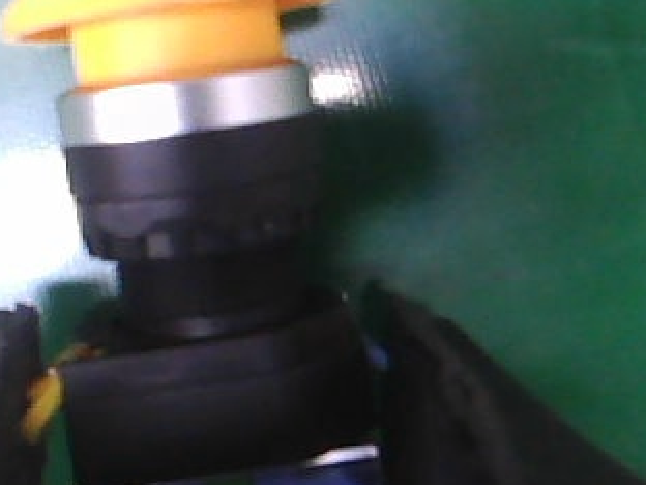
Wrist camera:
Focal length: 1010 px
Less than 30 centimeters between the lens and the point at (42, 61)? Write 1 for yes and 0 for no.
1
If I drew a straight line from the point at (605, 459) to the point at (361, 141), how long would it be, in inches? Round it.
3 inches or so.
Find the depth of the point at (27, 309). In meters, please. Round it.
Estimated at 0.12 meters.
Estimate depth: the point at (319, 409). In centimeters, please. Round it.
11 centimeters, roughly.
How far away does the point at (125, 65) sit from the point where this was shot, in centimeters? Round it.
11 centimeters from the camera.
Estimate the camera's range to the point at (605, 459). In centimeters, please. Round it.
Looks like 9 centimeters.
